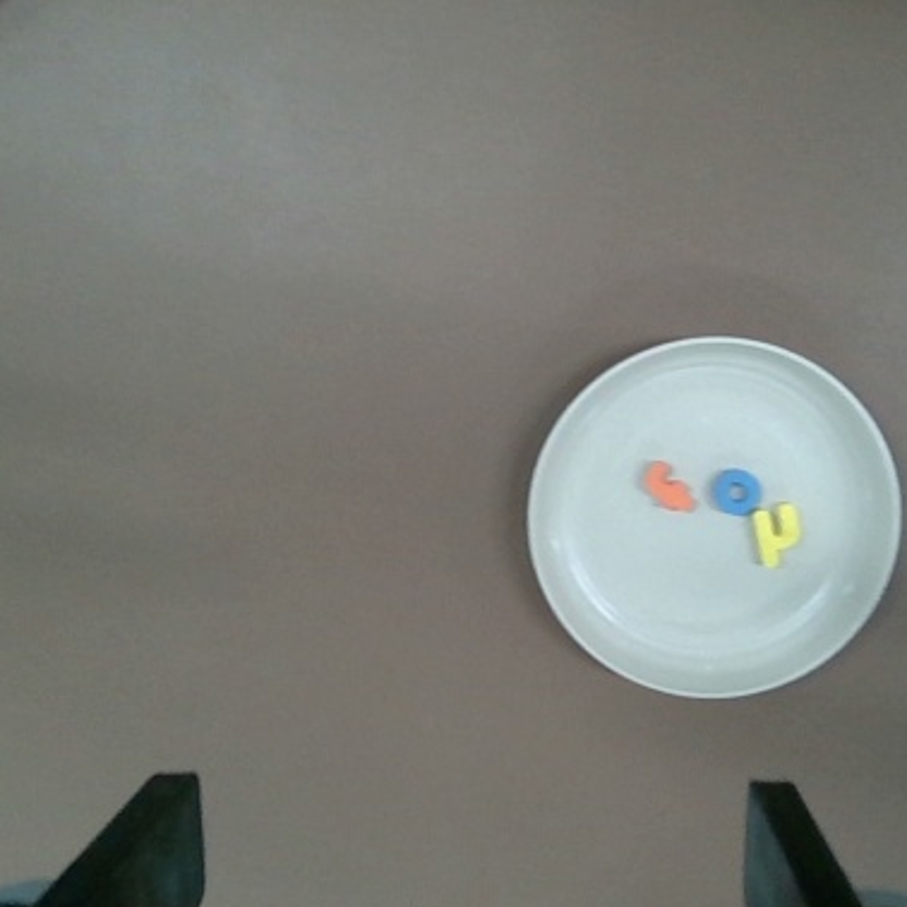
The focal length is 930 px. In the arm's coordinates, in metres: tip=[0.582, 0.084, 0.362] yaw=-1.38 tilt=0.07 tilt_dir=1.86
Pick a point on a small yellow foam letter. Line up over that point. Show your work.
Small yellow foam letter: at (781, 536)
Going straight down, the gripper lands at: (563, 491)
Gap right in the picture ≈ 0.119 m
Gap up in the picture ≈ -0.026 m
Picture right, in the arm's axes = (cos(yaw), sin(yaw)) = (cos(-1.38), sin(-1.38)) = (0.190, -0.982)
Picture up, in the arm's axes = (-sin(yaw), cos(yaw)) = (0.982, 0.190)
Move = gap right · picture right + gap up · picture up = 0.119 · (0.190, -0.982) + (-0.026) · (0.982, 0.190) = (-0.003, -0.122) m
New position = tip + move = (0.582, 0.084) + (-0.003, -0.122) = (0.579, -0.038) m
Distance to move = √((-0.003)² + (-0.122)²) = 0.122 m
Lined up before the move (within 0.02 m)? 0.122 ≥ 0.02, so no
